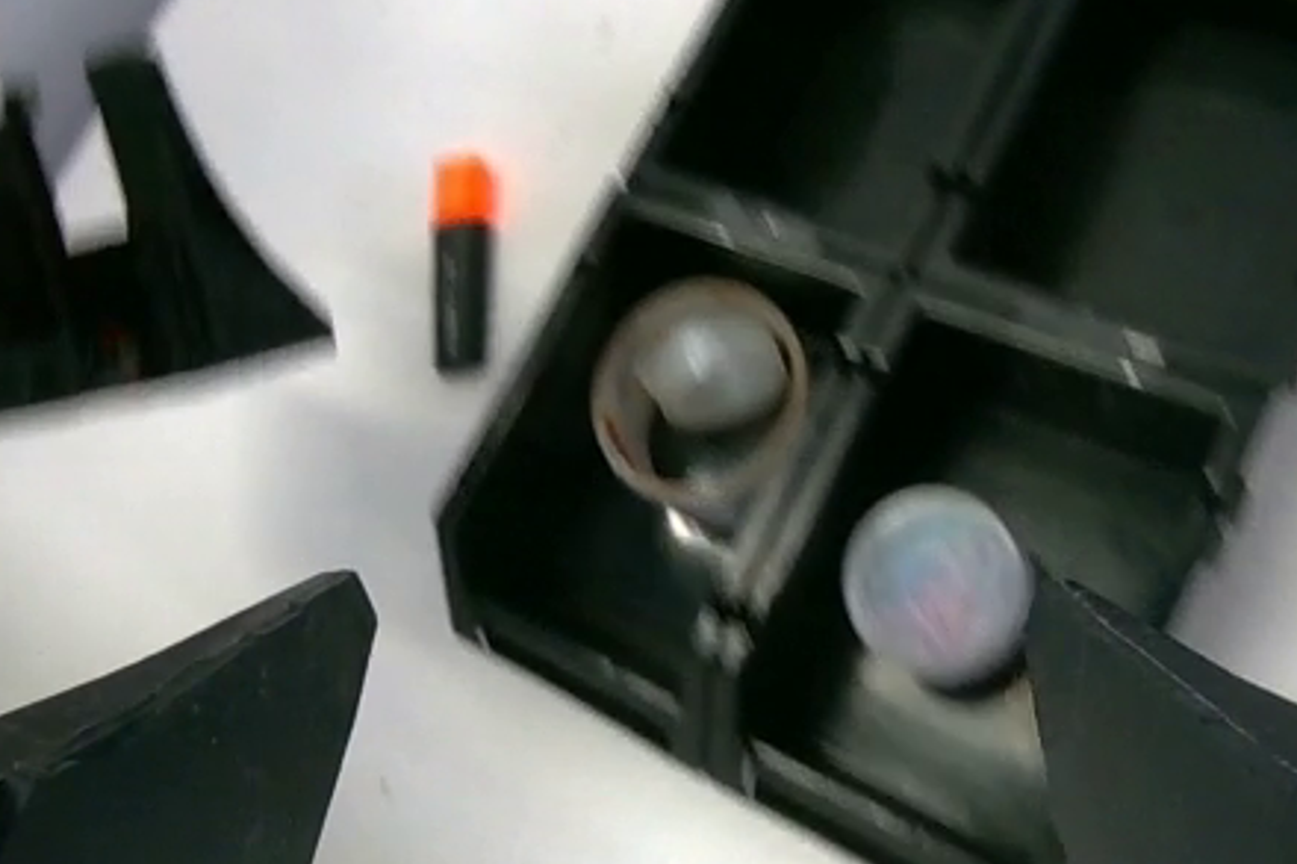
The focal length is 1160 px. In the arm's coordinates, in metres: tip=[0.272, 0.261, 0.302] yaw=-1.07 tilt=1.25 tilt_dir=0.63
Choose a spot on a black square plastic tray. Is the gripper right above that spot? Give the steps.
Black square plastic tray: at (1042, 172)
Spot straight below the gripper: (1012, 786)
Error right in the picture ≈ 0.032 m
Error up in the picture ≈ 0.216 m
Picture right, in the arm's axes = (cos(yaw), sin(yaw)) = (cos(-1.07), sin(-1.07)) = (0.480, -0.877)
Picture up, in the arm's axes = (-sin(yaw), cos(yaw)) = (0.877, 0.480)
Move = error right × picture right + error up × picture up = 0.032 × (0.480, -0.877) + 0.216 × (0.877, 0.480) = (0.205, 0.076) m
New position = tip + move = (0.272, 0.261) + (0.205, 0.076) = (0.477, 0.337) m
Length of the move = √(0.205² + 0.076²) = 0.219 m
Lined up (within 0.02 m)? 0.219 ≥ 0.02, so no
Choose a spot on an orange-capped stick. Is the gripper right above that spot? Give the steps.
Orange-capped stick: at (464, 178)
Spot straight below the gripper: (1012, 786)
Error right in the picture ≈ -0.226 m
Error up in the picture ≈ 0.275 m
Picture right, in the arm's axes = (cos(yaw), sin(yaw)) = (cos(-1.07), sin(-1.07)) = (0.480, -0.877)
Picture up, in the arm's axes = (-sin(yaw), cos(yaw)) = (0.877, 0.480)
Move = error right × picture right + error up × picture up = -0.226 × (0.480, -0.877) + 0.275 × (0.877, 0.480) = (0.133, 0.330) m
New position = tip + move = (0.272, 0.261) + (0.133, 0.330) = (0.405, 0.591) m
Length of the move = √(0.133² + 0.330²) = 0.356 m
Lined up (within 0.02 m)? 0.356 ≥ 0.02, so no
